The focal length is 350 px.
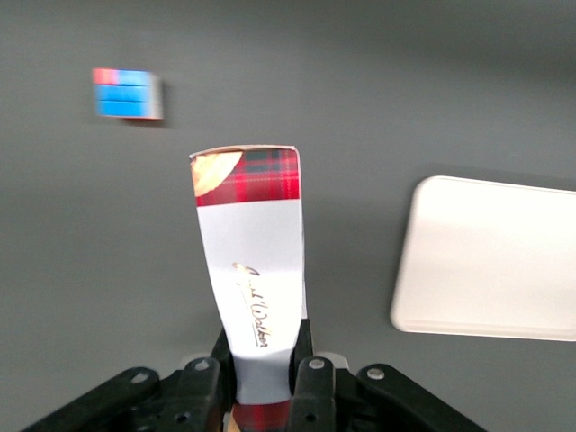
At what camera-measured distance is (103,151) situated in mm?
490

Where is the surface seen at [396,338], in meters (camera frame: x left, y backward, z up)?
(-0.183, -0.601, -0.204)

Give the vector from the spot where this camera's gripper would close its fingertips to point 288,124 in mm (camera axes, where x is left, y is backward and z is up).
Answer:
(-9, -339, 191)

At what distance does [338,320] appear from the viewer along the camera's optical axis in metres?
0.584

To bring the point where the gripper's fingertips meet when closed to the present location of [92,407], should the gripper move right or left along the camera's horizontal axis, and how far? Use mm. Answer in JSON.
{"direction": "left", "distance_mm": 42}

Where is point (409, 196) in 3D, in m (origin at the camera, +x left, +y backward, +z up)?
(-0.185, -0.543, 0.037)

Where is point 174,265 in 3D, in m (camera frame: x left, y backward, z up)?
(0.180, -0.538, -0.070)

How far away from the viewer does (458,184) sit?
21.31 inches

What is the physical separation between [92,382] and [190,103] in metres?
0.478

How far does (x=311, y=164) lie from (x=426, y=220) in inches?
8.04

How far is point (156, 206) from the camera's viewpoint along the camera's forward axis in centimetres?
51.4

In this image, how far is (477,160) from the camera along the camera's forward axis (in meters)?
0.539

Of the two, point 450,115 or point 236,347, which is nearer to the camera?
point 236,347

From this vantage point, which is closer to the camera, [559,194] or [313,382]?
[313,382]

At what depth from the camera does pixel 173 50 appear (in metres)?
0.467

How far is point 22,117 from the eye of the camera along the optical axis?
471mm

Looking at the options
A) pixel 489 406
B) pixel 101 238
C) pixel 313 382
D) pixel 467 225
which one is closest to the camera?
pixel 313 382

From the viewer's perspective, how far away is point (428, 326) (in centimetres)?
59.7

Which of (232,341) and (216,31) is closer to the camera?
(232,341)

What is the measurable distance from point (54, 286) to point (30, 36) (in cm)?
34.8

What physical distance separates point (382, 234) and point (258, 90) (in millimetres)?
287

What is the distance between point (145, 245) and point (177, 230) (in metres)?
0.054

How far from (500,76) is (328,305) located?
43.6 centimetres

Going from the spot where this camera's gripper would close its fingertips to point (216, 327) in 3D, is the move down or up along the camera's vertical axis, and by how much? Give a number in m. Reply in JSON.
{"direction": "down", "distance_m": 0.121}

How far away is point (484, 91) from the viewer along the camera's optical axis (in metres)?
0.515

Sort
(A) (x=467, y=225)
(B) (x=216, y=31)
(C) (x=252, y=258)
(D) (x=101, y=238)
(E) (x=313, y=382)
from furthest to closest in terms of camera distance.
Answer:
(A) (x=467, y=225)
(D) (x=101, y=238)
(B) (x=216, y=31)
(C) (x=252, y=258)
(E) (x=313, y=382)

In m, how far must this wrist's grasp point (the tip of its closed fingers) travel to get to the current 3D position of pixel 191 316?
0.435
